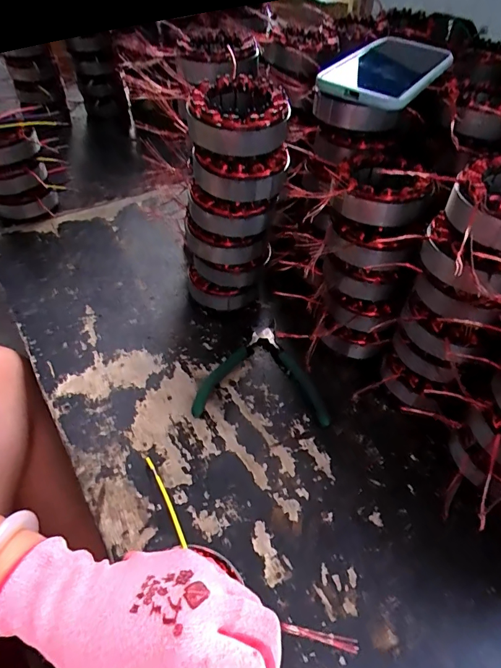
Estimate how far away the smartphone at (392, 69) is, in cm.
39.9
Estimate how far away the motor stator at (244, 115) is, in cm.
36.2
